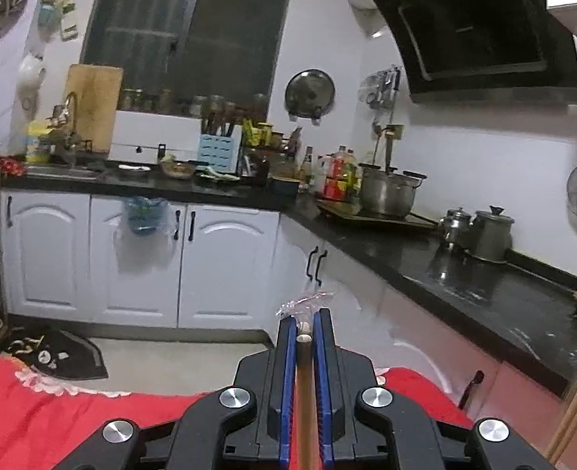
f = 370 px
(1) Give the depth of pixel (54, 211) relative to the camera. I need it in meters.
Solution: The depth is 1.316 meters.
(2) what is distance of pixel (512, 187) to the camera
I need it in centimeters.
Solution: Maybe 111.3 centimeters.
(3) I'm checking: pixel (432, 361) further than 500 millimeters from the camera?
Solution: yep
